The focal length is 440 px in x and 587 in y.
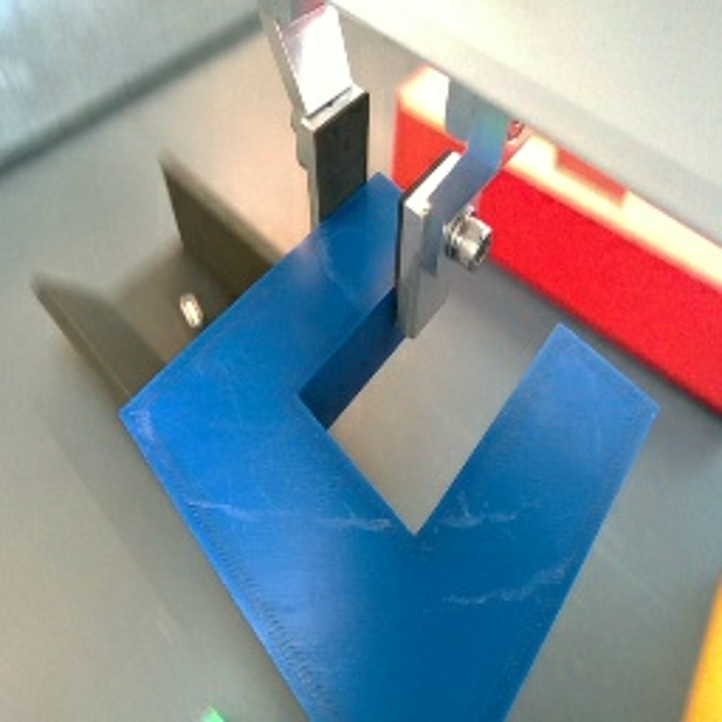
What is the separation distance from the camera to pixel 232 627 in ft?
0.59

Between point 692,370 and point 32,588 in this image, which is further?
point 692,370

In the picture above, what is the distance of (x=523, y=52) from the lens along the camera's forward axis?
0.06 m

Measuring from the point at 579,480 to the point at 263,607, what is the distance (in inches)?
3.07

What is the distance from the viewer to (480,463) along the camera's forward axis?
0.11 meters

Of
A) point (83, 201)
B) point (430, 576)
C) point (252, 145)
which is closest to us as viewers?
point (430, 576)

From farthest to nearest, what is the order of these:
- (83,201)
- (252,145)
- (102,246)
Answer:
1. (252,145)
2. (83,201)
3. (102,246)

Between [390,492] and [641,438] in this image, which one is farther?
[390,492]

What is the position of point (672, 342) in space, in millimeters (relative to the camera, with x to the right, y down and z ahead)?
(168, -7, 229)

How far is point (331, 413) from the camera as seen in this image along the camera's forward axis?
0.439ft

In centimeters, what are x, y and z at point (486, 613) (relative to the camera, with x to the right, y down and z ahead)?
(2.9, 4.1, 9.4)

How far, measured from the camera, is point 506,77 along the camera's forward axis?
66mm

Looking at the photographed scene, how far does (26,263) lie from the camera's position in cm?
27.2

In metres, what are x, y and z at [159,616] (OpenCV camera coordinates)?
(-0.080, 0.079, 0.180)

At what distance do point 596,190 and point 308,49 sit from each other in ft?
0.60

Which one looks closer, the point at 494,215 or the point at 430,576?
the point at 430,576

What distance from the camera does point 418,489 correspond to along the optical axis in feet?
0.69

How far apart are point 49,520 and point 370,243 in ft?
0.57

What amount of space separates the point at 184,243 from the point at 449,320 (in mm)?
166

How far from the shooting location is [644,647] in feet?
0.59

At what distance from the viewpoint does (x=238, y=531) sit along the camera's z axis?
0.10 meters

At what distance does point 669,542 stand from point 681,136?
20.0 centimetres

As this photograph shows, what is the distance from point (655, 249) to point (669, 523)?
0.325 feet
